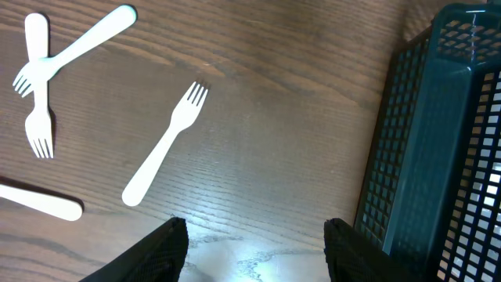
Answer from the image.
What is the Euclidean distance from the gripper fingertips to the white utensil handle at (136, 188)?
24.0 cm
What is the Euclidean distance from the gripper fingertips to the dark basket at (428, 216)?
30.9 cm
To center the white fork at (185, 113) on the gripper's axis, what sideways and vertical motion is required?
left: 7.7 cm, down: 2.8 cm
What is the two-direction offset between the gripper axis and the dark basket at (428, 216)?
right: 21.6 cm, down: 14.6 cm
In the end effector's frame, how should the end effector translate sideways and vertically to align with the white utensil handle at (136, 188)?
left: 13.4 cm, down: 10.6 cm
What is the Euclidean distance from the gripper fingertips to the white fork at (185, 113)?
22.0 cm
